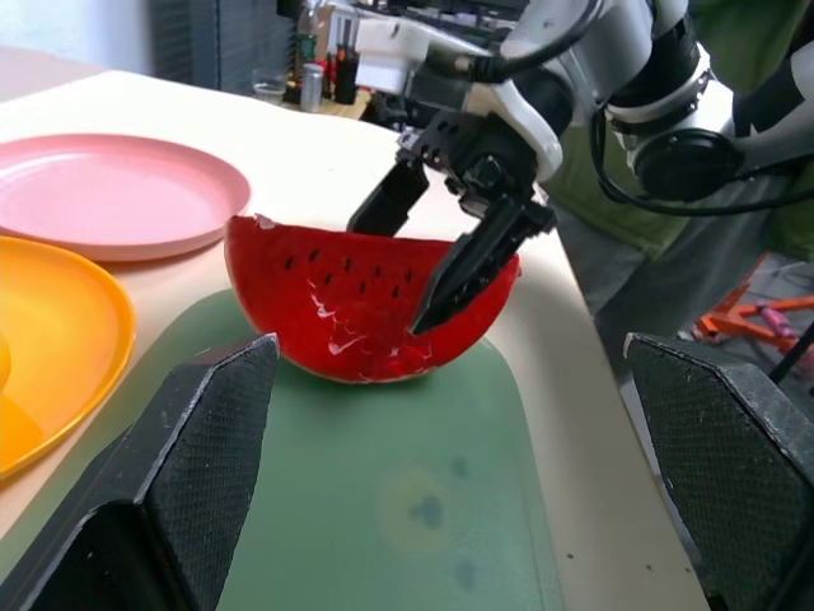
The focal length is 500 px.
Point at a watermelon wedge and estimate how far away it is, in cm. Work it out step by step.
Location: (337, 293)
Opposite edges: (355, 382), (374, 236)
Size in pixels = sqrt((374 - 355)^2 + (382 - 236)^2) = 147 px
Physical size: about 7.9 cm
Depth = focal length * physical size / size in pixels = 500 * 7.9 / 147 = 26.9 cm
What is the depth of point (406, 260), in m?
0.263
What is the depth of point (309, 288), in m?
0.258
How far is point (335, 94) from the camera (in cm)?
130.7
